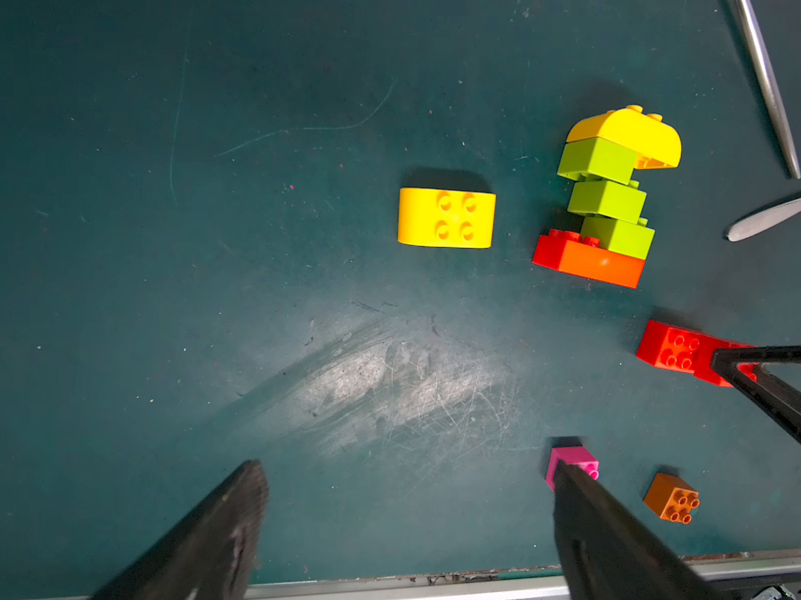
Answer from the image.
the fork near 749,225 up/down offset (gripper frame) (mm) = up 7
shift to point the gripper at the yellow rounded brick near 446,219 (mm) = right 21, up 32
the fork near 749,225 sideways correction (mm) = right 279
